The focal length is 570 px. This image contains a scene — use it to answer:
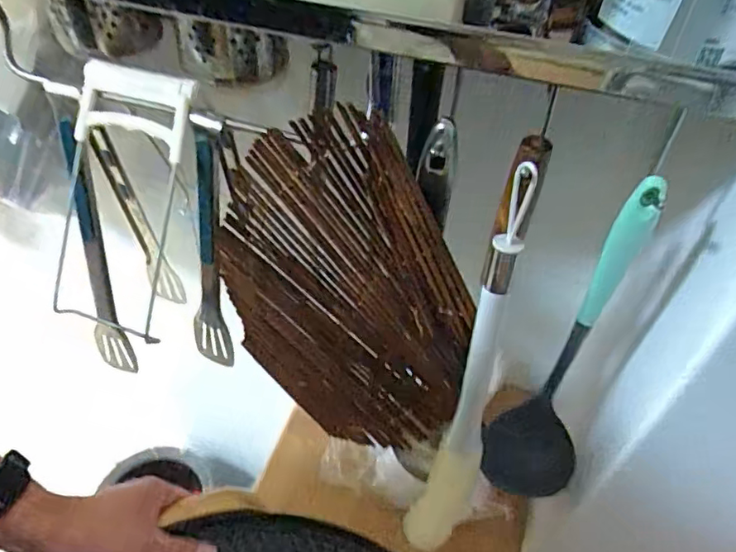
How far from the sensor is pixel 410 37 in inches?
11.90

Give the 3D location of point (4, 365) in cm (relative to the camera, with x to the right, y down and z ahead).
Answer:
(-64.9, 16.0, 100.8)

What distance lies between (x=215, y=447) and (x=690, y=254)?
0.950 metres

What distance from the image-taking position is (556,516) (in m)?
0.590

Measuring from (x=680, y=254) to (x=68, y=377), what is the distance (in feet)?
3.259

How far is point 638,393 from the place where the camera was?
420 mm

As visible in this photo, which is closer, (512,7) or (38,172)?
(512,7)

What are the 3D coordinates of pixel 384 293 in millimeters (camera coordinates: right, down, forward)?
(13, 13, 419)

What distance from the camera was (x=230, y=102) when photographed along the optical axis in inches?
14.81

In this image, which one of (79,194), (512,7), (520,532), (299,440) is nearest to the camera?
(512,7)

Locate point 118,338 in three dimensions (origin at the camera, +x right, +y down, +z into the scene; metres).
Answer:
(-0.231, 0.058, 0.523)

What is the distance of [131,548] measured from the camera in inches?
17.42

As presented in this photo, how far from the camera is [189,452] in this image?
1.091m

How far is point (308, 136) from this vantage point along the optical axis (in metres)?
0.356

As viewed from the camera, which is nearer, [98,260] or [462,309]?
[462,309]

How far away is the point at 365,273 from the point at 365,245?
0.086ft

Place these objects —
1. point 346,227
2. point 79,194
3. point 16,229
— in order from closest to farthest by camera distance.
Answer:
point 346,227
point 79,194
point 16,229

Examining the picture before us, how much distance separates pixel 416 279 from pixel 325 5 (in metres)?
0.184

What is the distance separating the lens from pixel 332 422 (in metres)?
0.535

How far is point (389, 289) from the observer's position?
41.4 centimetres

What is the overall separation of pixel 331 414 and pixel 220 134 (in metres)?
0.276

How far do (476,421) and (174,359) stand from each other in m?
0.726

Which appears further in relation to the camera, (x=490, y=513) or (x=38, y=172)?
(x=490, y=513)
